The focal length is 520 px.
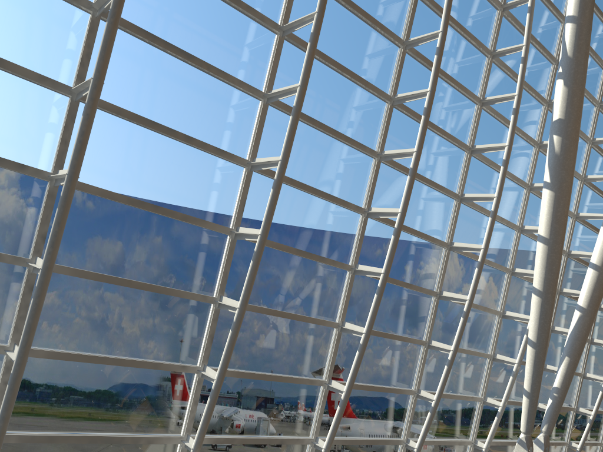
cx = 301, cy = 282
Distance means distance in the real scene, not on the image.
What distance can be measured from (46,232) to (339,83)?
18.2 ft

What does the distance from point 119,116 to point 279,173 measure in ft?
7.53

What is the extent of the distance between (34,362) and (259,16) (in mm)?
6025

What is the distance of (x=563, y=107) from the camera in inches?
423

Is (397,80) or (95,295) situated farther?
(397,80)

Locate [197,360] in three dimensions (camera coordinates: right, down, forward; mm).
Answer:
(-1636, 1230, 8170)

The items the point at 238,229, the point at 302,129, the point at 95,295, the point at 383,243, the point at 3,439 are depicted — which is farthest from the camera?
the point at 383,243

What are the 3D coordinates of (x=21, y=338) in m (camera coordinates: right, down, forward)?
(-3.23, 0.64, 6.00)

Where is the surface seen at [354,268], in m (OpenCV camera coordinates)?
(1.02, -0.27, 9.89)

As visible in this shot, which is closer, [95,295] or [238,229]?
[95,295]

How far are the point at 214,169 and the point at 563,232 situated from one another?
756cm

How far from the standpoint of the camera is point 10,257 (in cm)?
635

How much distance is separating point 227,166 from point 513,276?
8749 mm

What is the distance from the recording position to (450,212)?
11.6 m

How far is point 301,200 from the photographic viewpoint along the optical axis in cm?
904

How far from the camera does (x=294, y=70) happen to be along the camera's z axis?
28.4 feet

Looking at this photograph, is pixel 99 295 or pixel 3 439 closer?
pixel 3 439

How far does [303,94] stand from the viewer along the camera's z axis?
752 cm

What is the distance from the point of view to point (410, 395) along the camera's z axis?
11473 mm

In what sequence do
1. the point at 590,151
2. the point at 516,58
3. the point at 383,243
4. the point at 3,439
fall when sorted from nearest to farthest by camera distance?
the point at 3,439 → the point at 383,243 → the point at 516,58 → the point at 590,151

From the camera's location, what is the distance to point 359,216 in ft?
32.5

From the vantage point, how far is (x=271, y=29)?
827 cm

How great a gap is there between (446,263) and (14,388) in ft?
28.8
